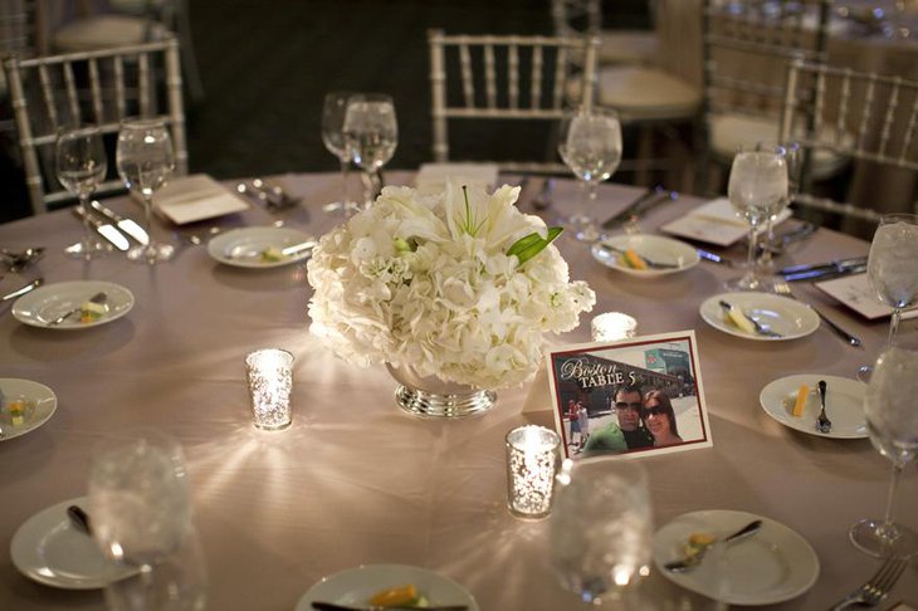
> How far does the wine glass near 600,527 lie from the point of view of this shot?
about 138.2 cm
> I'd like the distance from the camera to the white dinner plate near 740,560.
about 158.8 cm
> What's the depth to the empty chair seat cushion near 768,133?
about 378.2 cm
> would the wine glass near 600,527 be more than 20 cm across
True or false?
false
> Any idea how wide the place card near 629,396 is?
about 16.9 cm
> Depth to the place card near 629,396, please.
about 175.9 cm
